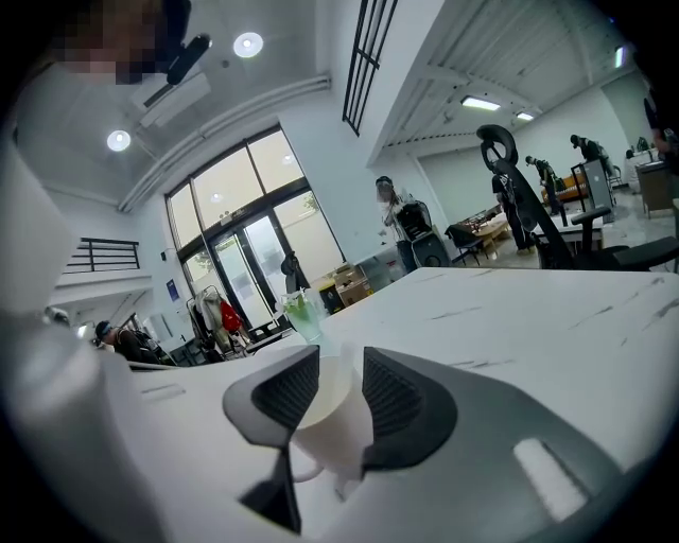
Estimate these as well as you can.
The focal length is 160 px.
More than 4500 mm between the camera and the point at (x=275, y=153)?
no
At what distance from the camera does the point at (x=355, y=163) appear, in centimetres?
~280.2 cm
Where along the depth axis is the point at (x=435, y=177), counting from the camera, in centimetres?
~294.9 cm
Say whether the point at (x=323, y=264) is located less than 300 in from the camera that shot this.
yes
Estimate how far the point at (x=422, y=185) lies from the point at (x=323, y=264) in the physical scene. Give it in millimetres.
~2670 mm
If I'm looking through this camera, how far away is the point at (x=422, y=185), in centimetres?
~290.4 cm
